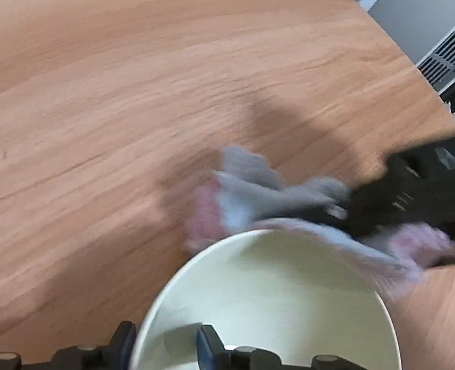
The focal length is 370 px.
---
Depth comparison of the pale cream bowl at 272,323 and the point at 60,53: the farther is the point at 60,53.
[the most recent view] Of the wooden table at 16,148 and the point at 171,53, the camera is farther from the point at 171,53.
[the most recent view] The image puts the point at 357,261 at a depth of 14.8 centimeters.
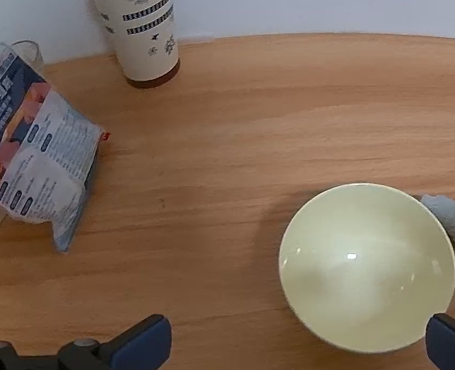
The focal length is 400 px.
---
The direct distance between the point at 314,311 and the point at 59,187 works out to 21.6 centimeters.
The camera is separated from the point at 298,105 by 36.4 centimeters.
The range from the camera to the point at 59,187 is 30.1 centimeters.
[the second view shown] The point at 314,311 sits 22.3 centimeters from the camera.
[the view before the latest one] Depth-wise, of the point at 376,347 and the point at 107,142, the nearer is the point at 376,347.
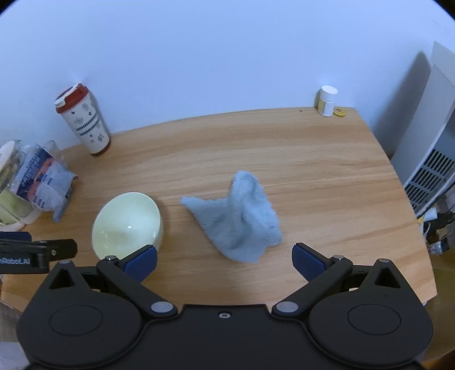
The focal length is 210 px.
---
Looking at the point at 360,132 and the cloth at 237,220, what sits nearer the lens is the cloth at 237,220.
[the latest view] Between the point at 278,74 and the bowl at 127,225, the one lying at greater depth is the point at 278,74.
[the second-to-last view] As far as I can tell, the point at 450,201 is 28.2 centimeters from the camera.
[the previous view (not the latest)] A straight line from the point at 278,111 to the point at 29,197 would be 23.0 centimeters long.
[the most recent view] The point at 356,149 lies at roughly 34.5 centimeters from the camera.
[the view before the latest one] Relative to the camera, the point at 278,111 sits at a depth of 36.2 centimeters.
